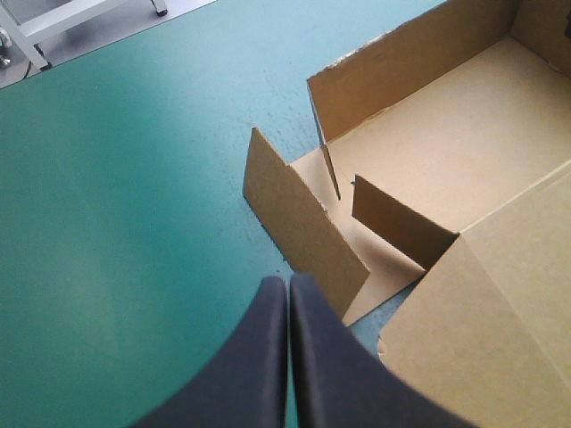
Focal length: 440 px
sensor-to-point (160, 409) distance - 0.06 meters
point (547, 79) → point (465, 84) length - 0.09 meters
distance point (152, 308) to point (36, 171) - 0.25 meters
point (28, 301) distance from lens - 0.45 meters
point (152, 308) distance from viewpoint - 0.43 meters
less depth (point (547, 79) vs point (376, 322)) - point (376, 322)
